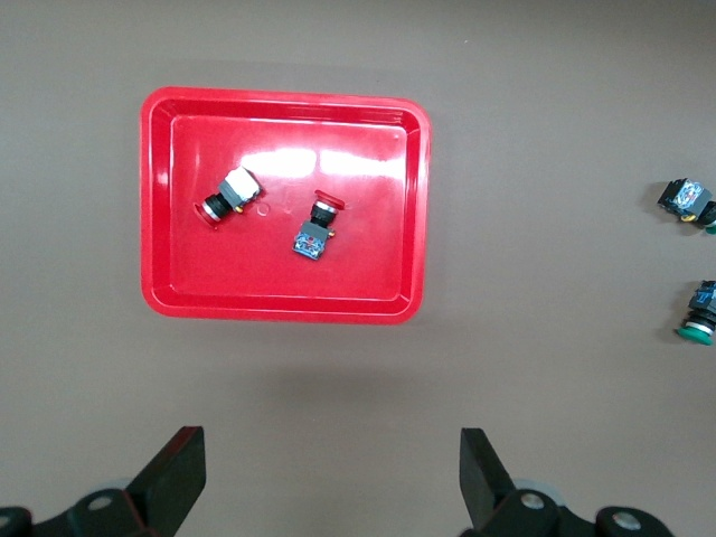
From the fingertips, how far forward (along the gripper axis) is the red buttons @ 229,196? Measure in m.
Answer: 0.346 m
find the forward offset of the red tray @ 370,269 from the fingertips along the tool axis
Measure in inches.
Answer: 15.1 in
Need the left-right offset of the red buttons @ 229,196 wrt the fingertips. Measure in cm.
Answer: 14.2 cm left
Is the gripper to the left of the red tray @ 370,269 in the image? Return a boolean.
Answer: true
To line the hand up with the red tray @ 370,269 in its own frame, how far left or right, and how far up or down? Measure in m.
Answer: 0.021 m right; 0.034 m up
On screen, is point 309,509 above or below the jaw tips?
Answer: below
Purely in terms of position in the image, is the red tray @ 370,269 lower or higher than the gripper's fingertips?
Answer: higher
